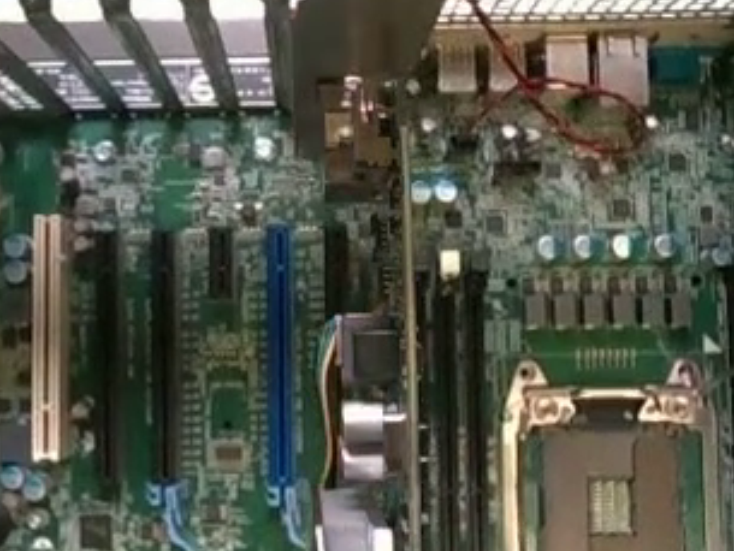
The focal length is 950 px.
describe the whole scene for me It's the inside of a computer seen from above, with a green motherboard filling most of the view. Several long slots, including a white one and a blue one, run down the left, and a card stands upright near the middle. A metal-framed CPU socket is at lower right, and a thin red and black wire loops near the ports at the top.
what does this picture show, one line An open computer case with its motherboard, expansion slots, an upright card and a CPU socket visible.
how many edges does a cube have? 12 edges
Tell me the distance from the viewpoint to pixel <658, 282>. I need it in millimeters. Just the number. 351
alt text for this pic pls Top-down view of a green computer motherboard with expansion slots on the left and a CPU socket at lower right.
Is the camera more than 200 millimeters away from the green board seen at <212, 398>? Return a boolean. true
